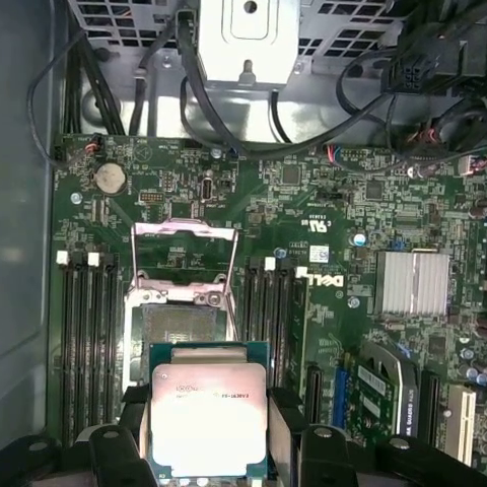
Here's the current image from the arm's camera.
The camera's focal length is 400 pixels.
### Once the photo is flipped top to bottom, which side of the frame holds the silver heatsink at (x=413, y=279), right or left?
right

### If you stood in front of the camera, facing it, which way, left or right, would you turn your head to look straight at the silver heatsink?
left

